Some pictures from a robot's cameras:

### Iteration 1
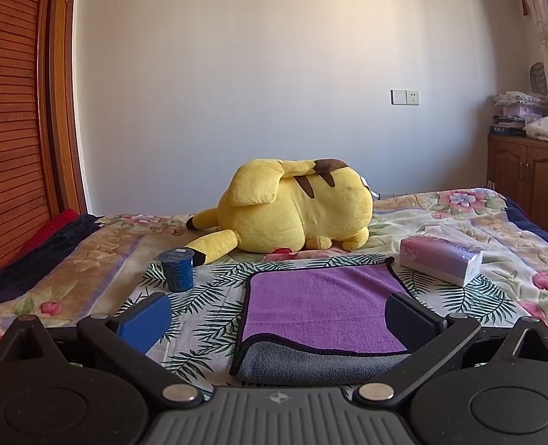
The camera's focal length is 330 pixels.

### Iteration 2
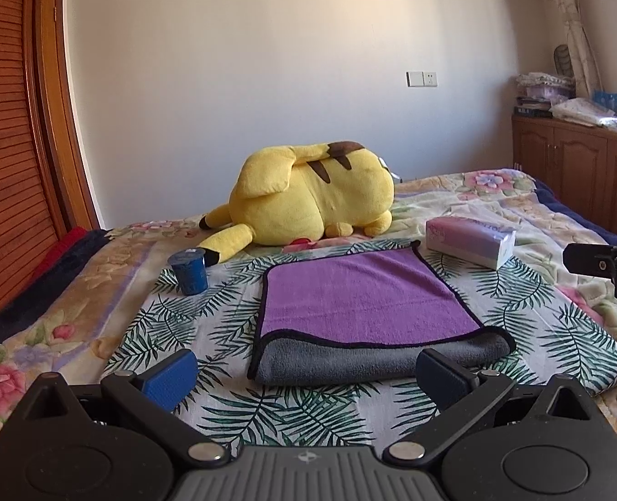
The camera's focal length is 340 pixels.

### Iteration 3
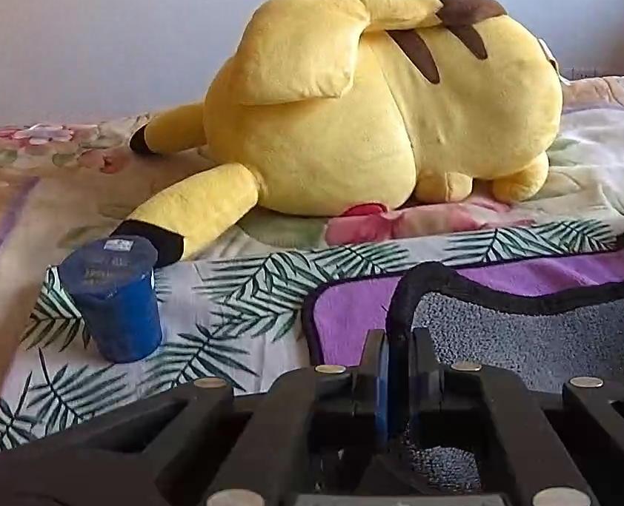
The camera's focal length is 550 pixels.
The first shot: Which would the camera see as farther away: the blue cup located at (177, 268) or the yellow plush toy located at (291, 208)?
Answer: yellow plush toy
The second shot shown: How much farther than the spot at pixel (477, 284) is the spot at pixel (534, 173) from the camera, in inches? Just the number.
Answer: 41.7
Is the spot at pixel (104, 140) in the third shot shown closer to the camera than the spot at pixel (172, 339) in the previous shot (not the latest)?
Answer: nope
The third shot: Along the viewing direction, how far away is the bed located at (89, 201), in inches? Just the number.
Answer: 23.0
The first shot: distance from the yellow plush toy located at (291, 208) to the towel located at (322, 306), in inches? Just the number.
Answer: 12.5
